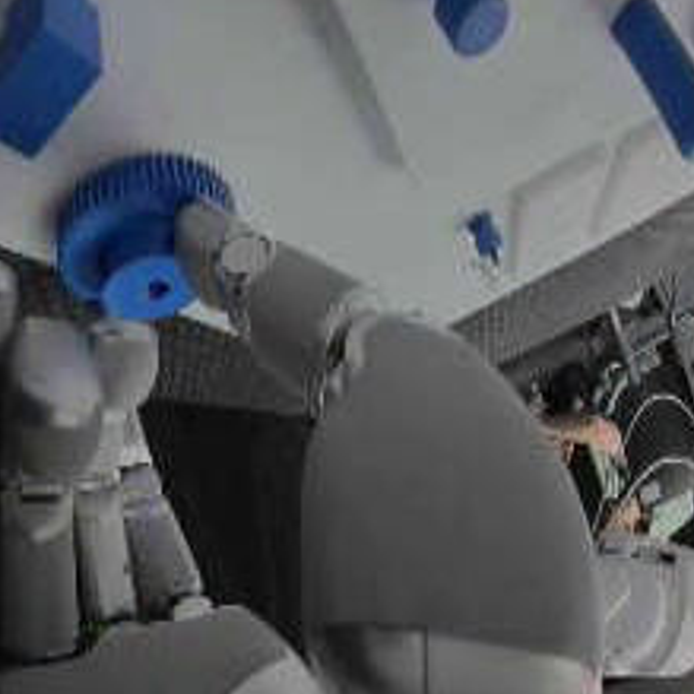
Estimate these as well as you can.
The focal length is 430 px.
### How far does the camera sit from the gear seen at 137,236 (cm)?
11 centimeters

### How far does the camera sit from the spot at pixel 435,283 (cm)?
28 centimeters

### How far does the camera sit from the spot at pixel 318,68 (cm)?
10 centimeters

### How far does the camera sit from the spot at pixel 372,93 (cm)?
12 centimeters

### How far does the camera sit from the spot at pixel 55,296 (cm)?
14 centimeters

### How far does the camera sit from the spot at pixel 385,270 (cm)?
23 centimeters

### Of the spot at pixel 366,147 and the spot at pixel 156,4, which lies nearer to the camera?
the spot at pixel 156,4

